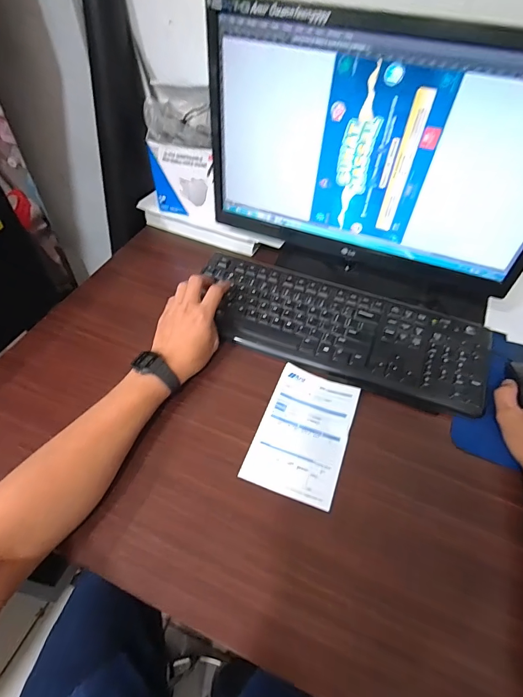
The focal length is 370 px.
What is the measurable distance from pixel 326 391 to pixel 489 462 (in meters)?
0.205

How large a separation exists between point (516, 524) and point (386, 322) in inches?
11.09

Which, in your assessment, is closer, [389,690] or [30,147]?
[389,690]

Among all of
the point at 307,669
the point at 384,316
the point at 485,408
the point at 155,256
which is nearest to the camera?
the point at 307,669

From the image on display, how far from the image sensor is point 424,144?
0.420 meters

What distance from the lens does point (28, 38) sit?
0.635 m

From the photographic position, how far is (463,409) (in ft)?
1.529

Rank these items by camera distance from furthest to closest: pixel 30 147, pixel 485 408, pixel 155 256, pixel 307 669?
pixel 30 147 → pixel 155 256 → pixel 485 408 → pixel 307 669

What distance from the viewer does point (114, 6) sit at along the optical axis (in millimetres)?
526

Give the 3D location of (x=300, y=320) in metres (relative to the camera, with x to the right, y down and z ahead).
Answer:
(0.058, -0.042, 0.542)

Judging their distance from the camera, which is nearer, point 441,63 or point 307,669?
point 307,669

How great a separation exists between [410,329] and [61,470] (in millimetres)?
463

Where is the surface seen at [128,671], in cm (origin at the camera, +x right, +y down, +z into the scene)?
(-16.2, 39.4, 45.2)

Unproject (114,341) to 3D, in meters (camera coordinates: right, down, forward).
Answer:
(-0.218, -0.010, 0.550)

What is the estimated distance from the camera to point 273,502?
1.326 ft

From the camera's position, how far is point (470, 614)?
357 millimetres

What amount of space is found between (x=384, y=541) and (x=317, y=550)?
0.076m

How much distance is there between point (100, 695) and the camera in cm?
42.9

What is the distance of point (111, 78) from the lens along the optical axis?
22.66 inches

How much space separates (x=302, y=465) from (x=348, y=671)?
0.183m

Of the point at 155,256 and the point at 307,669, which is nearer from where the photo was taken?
the point at 307,669

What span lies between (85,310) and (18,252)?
323mm

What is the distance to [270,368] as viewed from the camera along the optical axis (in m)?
0.505
